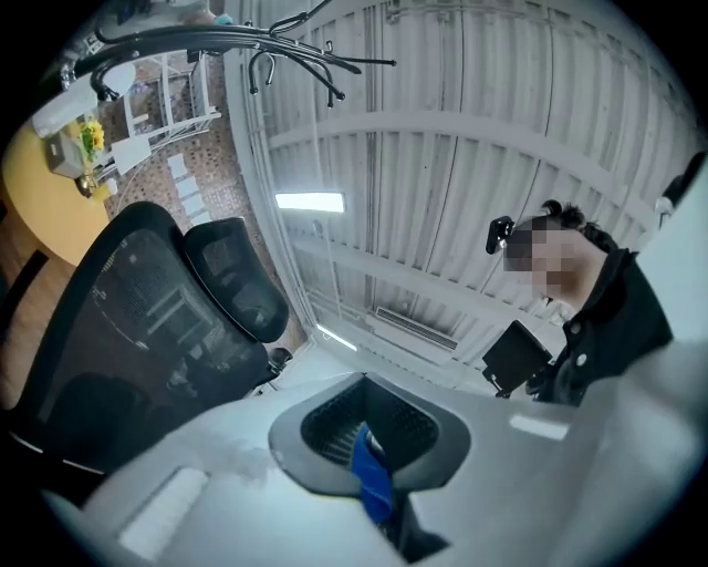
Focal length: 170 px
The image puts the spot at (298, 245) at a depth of 8.1 feet.
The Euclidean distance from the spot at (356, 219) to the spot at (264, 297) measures 5.5 feet.
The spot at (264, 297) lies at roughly 1.3 feet from the camera.
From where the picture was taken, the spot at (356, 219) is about 6.0 feet away.
